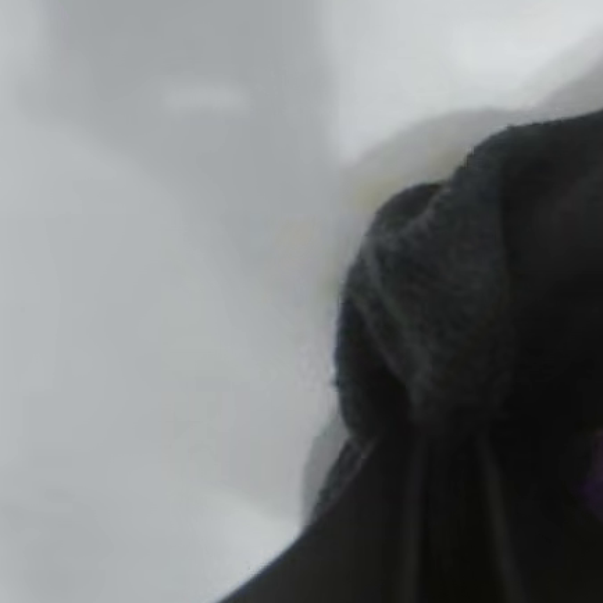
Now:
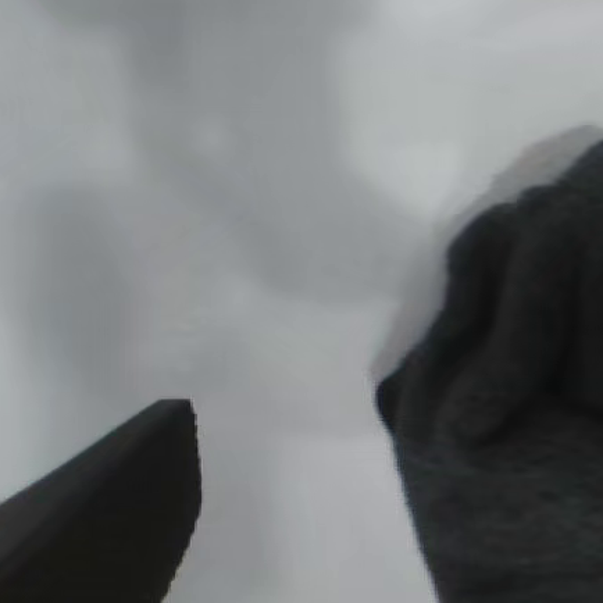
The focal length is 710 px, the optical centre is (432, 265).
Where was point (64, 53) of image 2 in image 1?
out of view
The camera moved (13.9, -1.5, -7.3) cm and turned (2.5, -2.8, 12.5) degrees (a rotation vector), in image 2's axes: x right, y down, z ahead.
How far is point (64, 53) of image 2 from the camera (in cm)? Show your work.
Match in image 1: out of view, so can't triangulate
Depth ≈ 17.5 cm
